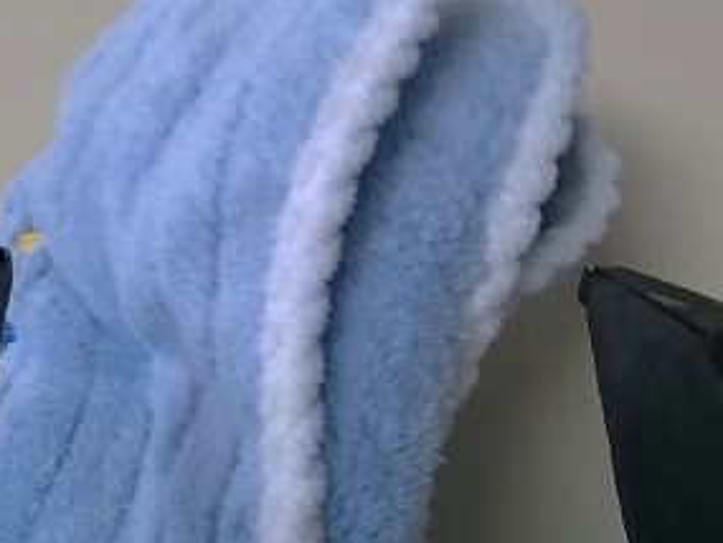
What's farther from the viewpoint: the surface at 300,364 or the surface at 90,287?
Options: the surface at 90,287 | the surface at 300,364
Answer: the surface at 90,287
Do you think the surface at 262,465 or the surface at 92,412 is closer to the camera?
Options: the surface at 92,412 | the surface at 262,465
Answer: the surface at 262,465
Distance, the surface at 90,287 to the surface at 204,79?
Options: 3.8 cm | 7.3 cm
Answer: 3.8 cm
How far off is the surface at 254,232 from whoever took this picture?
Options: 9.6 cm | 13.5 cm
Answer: 13.5 cm
